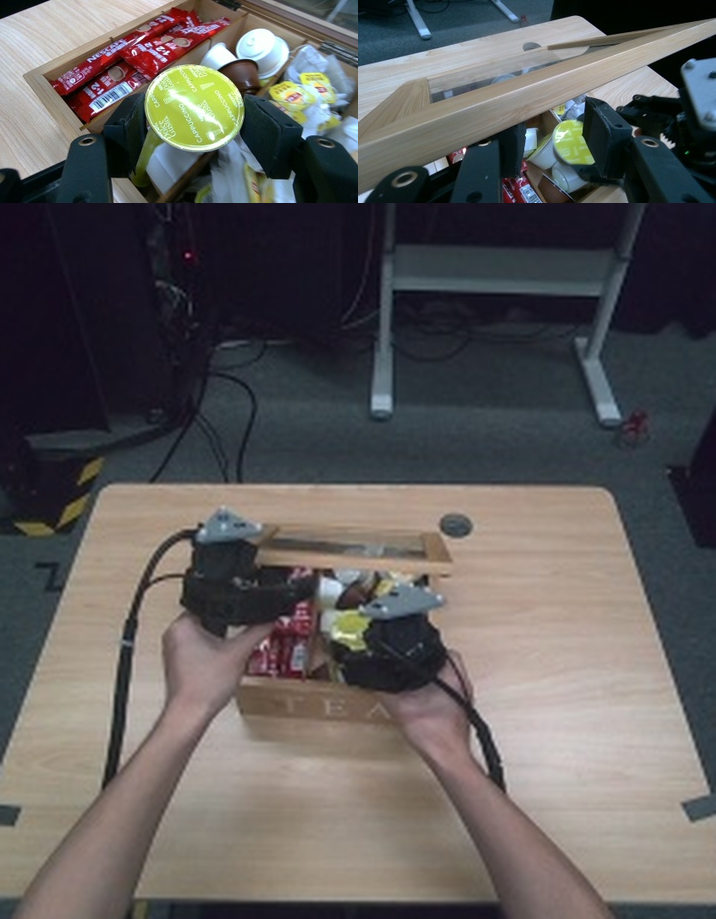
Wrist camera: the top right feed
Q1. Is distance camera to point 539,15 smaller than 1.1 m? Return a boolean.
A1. false

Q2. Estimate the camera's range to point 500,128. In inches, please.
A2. 2.8 in

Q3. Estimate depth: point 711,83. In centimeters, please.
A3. 12.7 cm

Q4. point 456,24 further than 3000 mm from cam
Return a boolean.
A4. false

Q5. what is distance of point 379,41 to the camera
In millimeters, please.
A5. 1330 mm

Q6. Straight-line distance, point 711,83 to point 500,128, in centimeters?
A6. 14.8 cm

